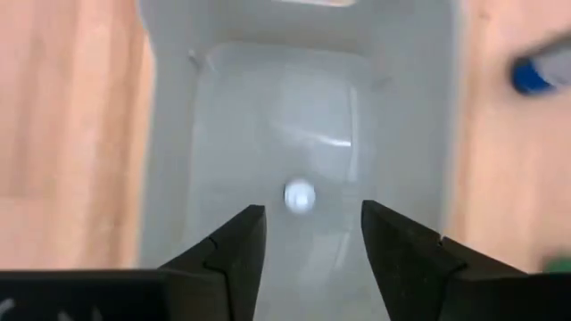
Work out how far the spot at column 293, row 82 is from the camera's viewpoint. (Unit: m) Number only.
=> 0.195
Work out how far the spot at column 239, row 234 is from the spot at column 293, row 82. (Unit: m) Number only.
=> 0.141
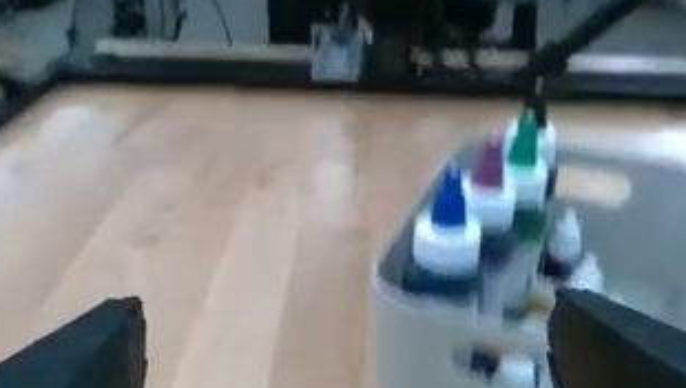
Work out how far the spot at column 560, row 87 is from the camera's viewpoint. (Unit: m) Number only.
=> 0.762
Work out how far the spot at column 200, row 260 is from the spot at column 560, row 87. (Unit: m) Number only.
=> 0.462
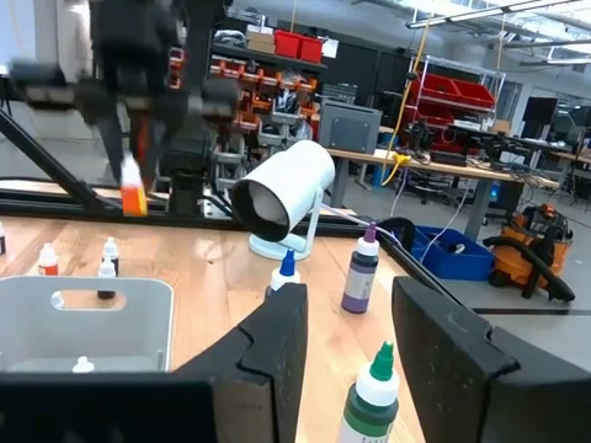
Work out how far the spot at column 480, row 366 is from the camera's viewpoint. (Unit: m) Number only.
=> 0.061
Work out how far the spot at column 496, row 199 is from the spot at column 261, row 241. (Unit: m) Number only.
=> 3.683
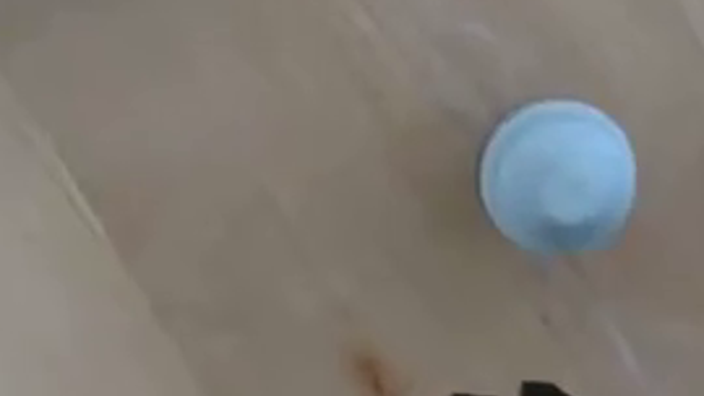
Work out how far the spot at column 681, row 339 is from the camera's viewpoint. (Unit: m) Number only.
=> 0.121
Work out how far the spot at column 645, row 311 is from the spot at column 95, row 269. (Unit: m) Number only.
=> 0.085
